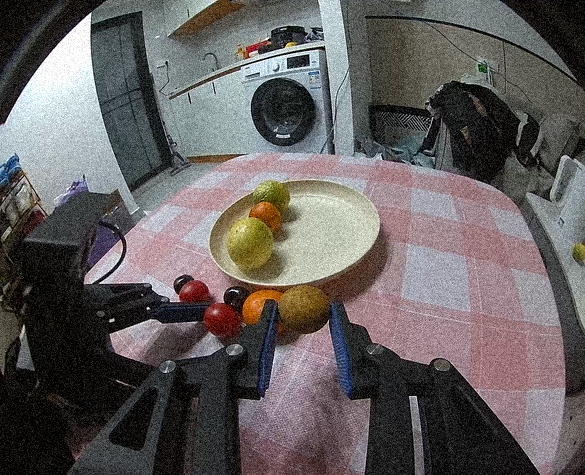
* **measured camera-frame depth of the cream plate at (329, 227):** 11 inches
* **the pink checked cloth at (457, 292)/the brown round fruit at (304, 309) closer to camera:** The brown round fruit
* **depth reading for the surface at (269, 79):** 47 inches
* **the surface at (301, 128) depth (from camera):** 52 inches
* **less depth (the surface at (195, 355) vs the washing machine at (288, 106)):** The surface at (195, 355)
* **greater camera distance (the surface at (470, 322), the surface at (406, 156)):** The surface at (406, 156)
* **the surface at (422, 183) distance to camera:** 14 inches
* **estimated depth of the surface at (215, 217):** 13 inches
